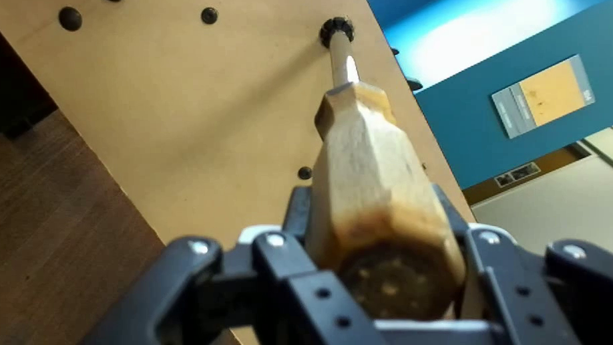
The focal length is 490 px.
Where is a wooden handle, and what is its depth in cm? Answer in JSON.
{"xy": [378, 237], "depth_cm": 11.1}
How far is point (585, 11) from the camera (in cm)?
186.5
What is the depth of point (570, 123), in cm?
206.1
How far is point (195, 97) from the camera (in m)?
0.46
